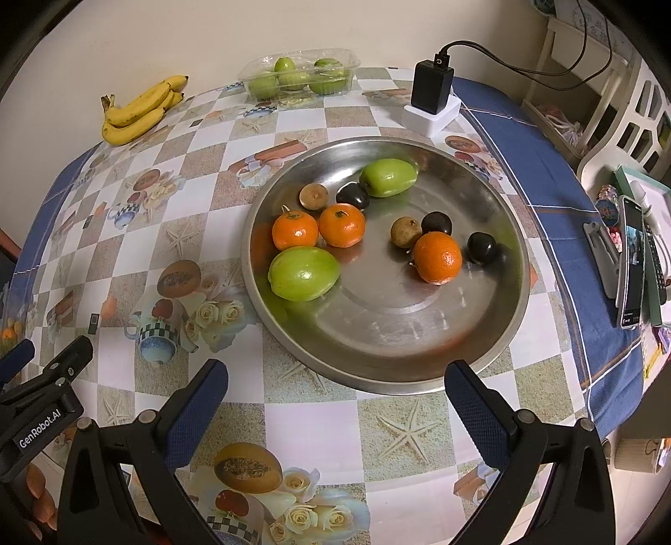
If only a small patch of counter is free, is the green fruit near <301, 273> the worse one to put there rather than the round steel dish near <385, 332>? no
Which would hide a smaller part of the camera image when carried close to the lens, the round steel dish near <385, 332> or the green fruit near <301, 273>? the green fruit
